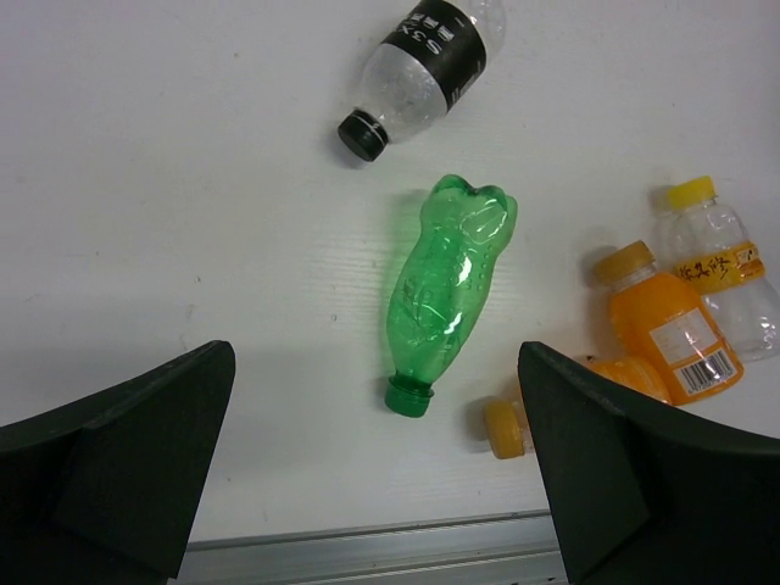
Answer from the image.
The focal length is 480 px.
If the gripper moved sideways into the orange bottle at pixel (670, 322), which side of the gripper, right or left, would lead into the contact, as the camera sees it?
right
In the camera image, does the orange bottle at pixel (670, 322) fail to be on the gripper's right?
no
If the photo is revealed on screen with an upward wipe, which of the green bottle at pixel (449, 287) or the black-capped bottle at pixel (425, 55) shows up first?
the green bottle
